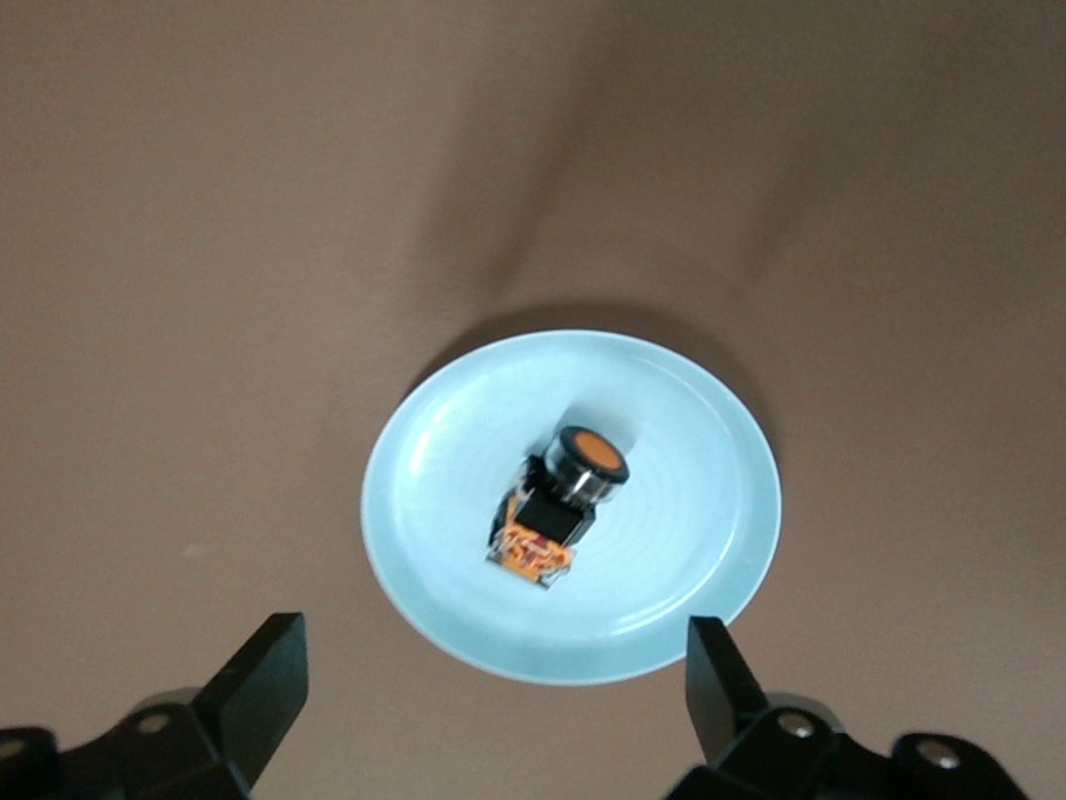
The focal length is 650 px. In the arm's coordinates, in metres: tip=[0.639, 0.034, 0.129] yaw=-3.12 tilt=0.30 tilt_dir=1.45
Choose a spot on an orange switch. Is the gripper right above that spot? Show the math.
Orange switch: pixel (560, 509)
Spot straight below the gripper: (526, 438)
Error right in the picture ~ 0.016 m
Error up in the picture ~ -0.021 m
Picture right, in the arm's axes = (cos(yaw), sin(yaw)) = (cos(-3.12), sin(-3.12)) = (-1.000, -0.022)
Picture up, in the arm's axes = (-sin(yaw), cos(yaw)) = (0.022, -1.000)
Move = error right * picture right + error up * picture up = 0.016 * (-1.000, -0.022) + (-0.021) * (0.022, -1.000) = (-0.016, 0.021) m
Goal = tip + move = (0.639, 0.034) + (-0.016, 0.021) = (0.623, 0.055) m
Distance to move = sqrt((-0.016)**2 + 0.021**2) = 0.026 m
Lined up (within 0.02 m)? 0.026 >= 0.02, so no
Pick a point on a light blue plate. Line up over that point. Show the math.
Light blue plate: pixel (700, 550)
Spot straight below the gripper: (526, 438)
Error right in the picture ~ 0.082 m
Error up in the picture ~ -0.061 m
Picture right, in the arm's axes = (cos(yaw), sin(yaw)) = (cos(-3.12), sin(-3.12)) = (-1.000, -0.022)
Picture up, in the arm's axes = (-sin(yaw), cos(yaw)) = (0.022, -1.000)
Move = error right * picture right + error up * picture up = 0.082 * (-1.000, -0.022) + (-0.061) * (0.022, -1.000) = (-0.083, 0.059) m
Goal = tip + move = (0.639, 0.034) + (-0.083, 0.059) = (0.556, 0.093) m
Distance to move = sqrt((-0.083)**2 + 0.059**2) = 0.102 m
Lined up to begin with (within 0.02 m)? 0.102 >= 0.02, so no
